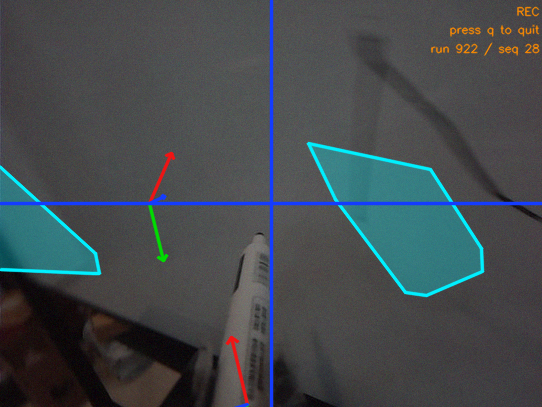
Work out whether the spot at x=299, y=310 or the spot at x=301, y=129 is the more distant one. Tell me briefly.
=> Looks like the spot at x=299, y=310.
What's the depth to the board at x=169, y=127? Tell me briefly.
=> Maybe 31.1cm.
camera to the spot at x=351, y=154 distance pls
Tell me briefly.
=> About 23.0cm.
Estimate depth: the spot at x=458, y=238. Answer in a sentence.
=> The spot at x=458, y=238 sits about 21.6cm away.
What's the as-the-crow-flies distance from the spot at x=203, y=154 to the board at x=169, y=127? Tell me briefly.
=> Estimated: 3.7cm.
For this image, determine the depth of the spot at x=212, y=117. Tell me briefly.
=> 27.9cm or so.
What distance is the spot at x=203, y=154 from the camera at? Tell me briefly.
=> Approximately 30.4cm.
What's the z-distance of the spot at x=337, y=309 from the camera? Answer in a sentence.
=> It's 30.2cm away.
